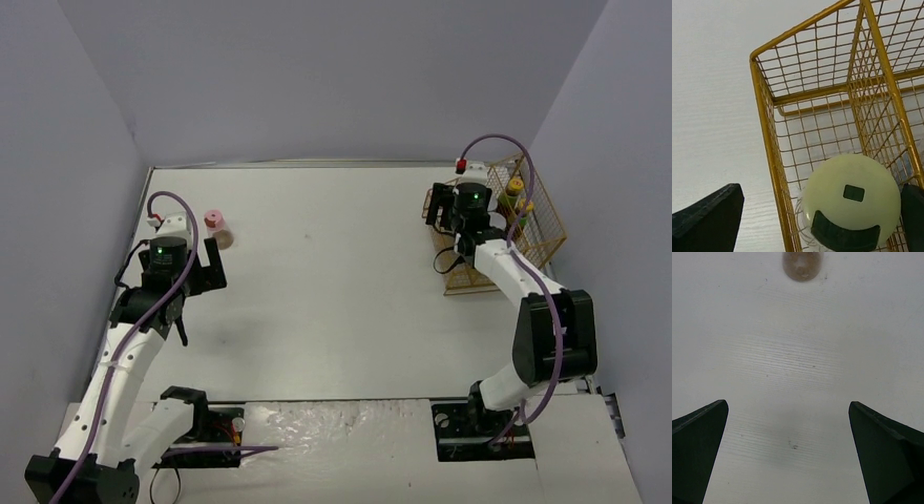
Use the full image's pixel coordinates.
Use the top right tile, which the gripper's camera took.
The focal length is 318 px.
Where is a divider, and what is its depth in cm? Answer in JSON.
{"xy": [887, 76], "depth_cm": 15.2}
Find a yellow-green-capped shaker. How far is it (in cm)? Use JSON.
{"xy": [851, 199], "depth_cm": 14.7}
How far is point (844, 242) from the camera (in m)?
0.144
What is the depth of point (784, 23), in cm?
33.7
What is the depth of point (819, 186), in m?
0.150
